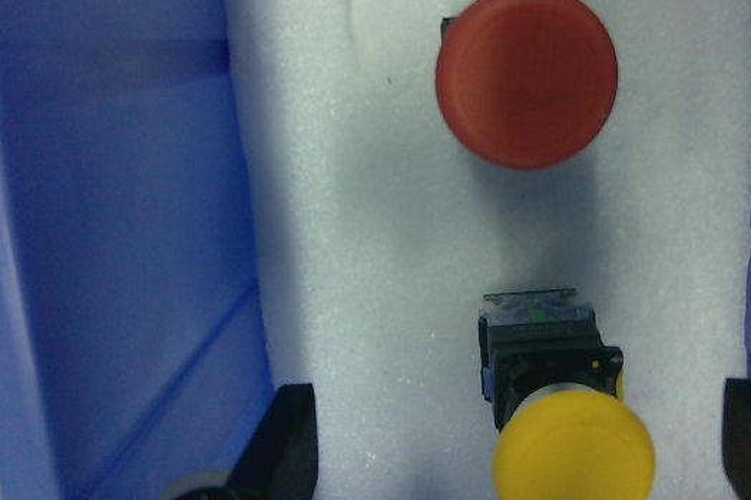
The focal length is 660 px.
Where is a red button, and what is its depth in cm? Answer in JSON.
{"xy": [526, 66], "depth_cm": 13.6}
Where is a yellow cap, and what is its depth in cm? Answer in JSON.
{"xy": [575, 446], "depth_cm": 15.1}
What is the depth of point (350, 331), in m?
0.23
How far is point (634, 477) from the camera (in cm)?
15.3
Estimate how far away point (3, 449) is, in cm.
12.4
